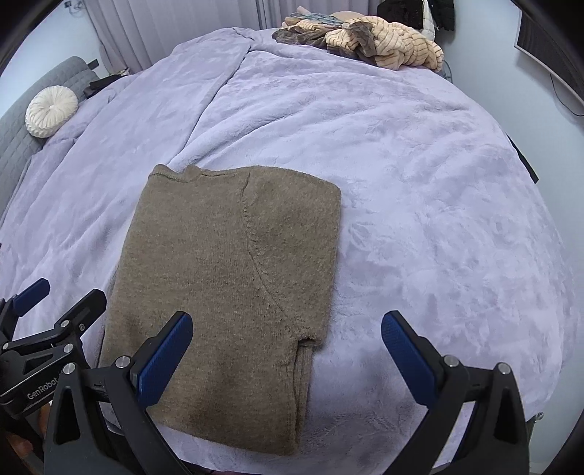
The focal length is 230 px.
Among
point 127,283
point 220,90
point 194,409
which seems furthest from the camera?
point 220,90

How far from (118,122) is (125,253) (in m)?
0.498

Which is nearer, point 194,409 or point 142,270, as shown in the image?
point 194,409

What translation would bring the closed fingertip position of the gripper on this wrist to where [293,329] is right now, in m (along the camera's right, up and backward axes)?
(0.004, -0.023, -0.029)

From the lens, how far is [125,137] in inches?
14.39

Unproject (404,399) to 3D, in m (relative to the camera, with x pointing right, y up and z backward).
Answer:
(0.097, -0.124, -0.134)

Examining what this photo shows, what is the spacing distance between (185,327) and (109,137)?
0.568m

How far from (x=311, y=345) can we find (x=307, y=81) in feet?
1.564

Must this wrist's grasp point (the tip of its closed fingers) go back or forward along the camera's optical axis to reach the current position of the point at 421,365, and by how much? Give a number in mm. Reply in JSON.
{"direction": "back", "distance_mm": 69}

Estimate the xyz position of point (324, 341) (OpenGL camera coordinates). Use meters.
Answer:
(0.032, -0.078, -0.176)

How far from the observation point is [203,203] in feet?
0.767

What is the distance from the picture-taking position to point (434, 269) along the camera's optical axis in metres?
0.194

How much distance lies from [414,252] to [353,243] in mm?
68

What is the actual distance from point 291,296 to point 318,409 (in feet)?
0.316

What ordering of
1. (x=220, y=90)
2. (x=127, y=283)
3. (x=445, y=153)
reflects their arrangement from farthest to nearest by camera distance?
(x=220, y=90) > (x=445, y=153) > (x=127, y=283)

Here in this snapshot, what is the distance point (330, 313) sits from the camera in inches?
7.48

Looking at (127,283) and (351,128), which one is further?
(351,128)

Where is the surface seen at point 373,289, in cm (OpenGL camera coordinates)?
(8.1, -3.7, -19.4)

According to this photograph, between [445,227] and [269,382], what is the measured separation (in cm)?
24.6

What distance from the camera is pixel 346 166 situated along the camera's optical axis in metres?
0.279

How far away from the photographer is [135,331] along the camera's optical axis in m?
0.155

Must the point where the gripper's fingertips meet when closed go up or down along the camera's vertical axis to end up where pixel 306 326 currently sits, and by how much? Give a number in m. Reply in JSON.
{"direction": "down", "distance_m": 0.021}

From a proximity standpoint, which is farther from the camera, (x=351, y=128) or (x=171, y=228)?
(x=351, y=128)

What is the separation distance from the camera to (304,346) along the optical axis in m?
0.167

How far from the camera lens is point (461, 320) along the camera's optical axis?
159mm

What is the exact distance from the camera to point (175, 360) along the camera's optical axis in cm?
8.6

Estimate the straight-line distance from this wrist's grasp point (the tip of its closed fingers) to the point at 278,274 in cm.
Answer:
5.4
